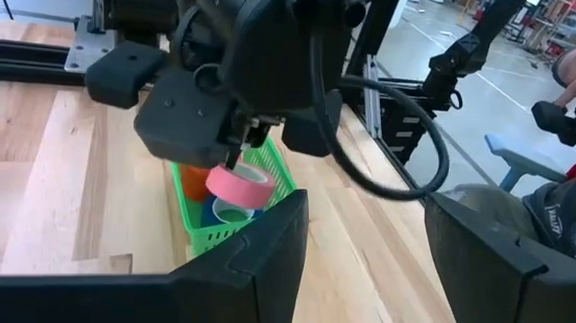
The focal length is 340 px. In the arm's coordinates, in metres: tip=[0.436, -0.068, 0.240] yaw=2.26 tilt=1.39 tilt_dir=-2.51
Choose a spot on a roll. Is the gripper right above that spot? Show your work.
Roll: pixel (238, 184)
Spot straight below the gripper: below the image
Error right in the image ≈ -0.052 m
Error up in the image ≈ 0.072 m
Image right, in the arm's axes = (cos(yaw), sin(yaw)) = (cos(2.26), sin(2.26)) = (-0.636, 0.772)
Image up, in the arm's axes = (-sin(yaw), cos(yaw)) = (-0.772, -0.636)
Move = error right × image right + error up × image up = -0.052 × (-0.636, 0.772) + 0.072 × (-0.772, -0.636) = (-0.023, -0.086) m
New position = tip + move = (0.436, -0.068) + (-0.023, -0.086) = (0.413, -0.154) m
Distance to move = √((-0.023)² + (-0.086)²) = 0.089 m
Lined up (within 0.02 m)? 0.089 ≥ 0.02, so no
